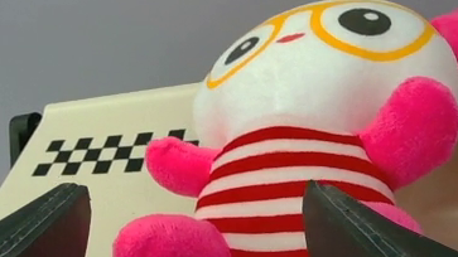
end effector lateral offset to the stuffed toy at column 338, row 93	Right by 6.0cm
